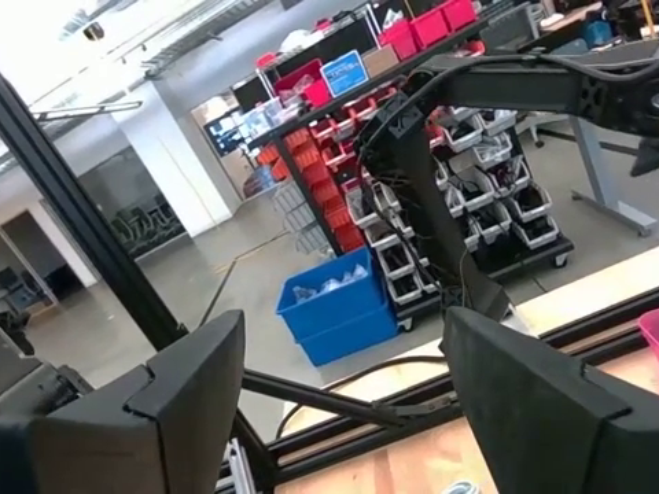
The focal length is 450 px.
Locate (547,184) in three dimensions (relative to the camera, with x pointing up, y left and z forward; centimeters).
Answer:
(42.6, -147.6, 313.9)

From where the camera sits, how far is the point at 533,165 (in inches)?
139.62

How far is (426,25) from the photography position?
6.517 feet

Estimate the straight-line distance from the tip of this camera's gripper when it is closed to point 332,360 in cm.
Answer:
238.8

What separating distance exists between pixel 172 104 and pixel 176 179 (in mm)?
865

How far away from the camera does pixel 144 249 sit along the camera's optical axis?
5.51m

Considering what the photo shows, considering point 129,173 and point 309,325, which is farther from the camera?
point 129,173

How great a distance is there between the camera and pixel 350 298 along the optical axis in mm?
2304

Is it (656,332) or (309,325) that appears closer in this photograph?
(656,332)

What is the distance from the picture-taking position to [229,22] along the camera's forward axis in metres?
4.80

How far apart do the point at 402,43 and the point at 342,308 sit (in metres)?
1.29

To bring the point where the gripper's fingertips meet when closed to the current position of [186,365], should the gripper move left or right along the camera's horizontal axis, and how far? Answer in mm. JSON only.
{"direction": "left", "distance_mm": 27}

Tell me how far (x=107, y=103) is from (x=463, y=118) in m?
4.35

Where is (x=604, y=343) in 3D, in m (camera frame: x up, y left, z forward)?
(-0.126, -0.356, 0.599)

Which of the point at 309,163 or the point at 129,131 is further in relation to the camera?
the point at 129,131

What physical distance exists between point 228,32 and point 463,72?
204.64 inches

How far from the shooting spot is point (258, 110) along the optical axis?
2.63 meters

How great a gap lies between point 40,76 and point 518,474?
5.03 m

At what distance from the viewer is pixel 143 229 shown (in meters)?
5.43

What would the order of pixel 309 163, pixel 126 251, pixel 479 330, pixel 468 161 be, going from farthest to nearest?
pixel 309 163 → pixel 468 161 → pixel 126 251 → pixel 479 330

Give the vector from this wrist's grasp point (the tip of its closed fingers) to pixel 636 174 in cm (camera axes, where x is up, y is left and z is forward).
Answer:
(7.6, -23.5, 25.3)

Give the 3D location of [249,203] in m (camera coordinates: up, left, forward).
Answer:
(0.559, 1.046, 5.727)

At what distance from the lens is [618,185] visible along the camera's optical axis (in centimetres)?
268.7

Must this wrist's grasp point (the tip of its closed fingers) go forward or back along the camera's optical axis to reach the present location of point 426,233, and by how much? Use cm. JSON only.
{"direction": "forward", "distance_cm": 42.6}

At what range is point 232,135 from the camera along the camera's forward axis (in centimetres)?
533.6

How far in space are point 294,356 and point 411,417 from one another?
6.657 ft

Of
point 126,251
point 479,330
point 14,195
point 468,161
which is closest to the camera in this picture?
point 479,330
